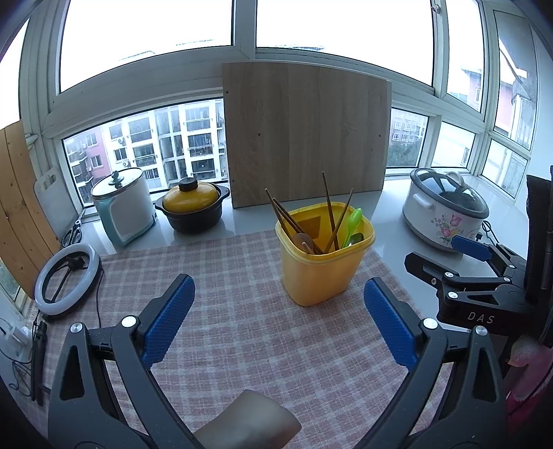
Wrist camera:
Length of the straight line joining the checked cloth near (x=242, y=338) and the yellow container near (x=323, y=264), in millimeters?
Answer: 181 mm
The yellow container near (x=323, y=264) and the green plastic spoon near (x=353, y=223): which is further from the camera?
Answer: the green plastic spoon
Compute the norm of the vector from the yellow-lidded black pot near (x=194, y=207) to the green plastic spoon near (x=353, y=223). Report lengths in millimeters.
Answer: 351 mm
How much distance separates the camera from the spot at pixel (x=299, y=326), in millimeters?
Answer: 322 mm
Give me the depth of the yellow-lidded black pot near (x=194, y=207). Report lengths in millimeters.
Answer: 476 mm
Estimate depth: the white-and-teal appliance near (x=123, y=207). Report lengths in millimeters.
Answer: 424 mm
